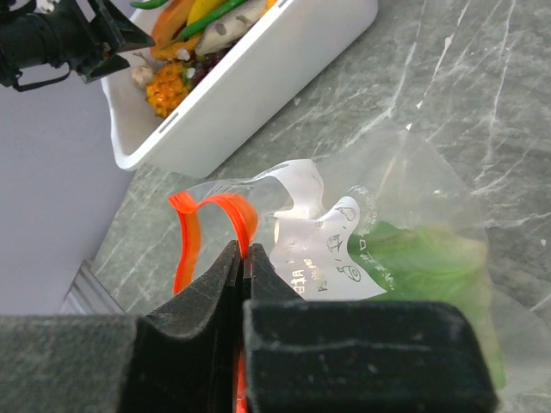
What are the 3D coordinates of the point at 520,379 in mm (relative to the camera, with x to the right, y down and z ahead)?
(202, 143, 314)

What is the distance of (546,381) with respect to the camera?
305mm

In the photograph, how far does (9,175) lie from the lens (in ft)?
2.029

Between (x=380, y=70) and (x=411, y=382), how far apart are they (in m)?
0.506

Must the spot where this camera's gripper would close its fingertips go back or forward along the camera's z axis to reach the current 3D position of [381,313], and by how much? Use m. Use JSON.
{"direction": "back", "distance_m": 0.114}

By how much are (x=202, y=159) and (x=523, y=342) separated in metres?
0.436

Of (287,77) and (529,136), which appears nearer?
(529,136)

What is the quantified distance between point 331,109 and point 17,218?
57.8 cm

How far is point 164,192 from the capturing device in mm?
675

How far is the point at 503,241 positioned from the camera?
35.1cm

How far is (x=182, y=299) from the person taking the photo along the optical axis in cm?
8.9

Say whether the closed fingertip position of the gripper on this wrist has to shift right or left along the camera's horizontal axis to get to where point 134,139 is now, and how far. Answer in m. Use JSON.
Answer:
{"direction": "left", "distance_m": 0.201}

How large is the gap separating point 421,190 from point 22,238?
0.680 metres

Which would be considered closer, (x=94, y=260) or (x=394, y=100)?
(x=394, y=100)

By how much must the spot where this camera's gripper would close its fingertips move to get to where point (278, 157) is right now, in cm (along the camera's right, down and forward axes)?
(1.6, -8.8, 39.1)

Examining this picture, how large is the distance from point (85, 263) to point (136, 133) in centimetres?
34.8

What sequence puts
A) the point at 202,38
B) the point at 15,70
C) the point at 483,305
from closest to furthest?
1. the point at 483,305
2. the point at 15,70
3. the point at 202,38

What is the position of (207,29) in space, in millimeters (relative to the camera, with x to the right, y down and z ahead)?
(-102, -263, 548)

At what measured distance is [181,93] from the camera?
58.7cm

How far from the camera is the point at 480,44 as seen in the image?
1.375ft

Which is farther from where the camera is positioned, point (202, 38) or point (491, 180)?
point (202, 38)

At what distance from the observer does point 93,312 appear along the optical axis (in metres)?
0.690

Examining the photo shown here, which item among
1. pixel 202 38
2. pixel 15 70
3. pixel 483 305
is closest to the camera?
pixel 483 305

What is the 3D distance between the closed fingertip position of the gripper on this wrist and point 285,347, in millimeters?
117

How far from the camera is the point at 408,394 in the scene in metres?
0.030

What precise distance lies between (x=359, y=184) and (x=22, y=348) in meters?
0.439

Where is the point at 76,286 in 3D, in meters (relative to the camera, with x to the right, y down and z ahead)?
(-0.413, 0.165, 0.753)
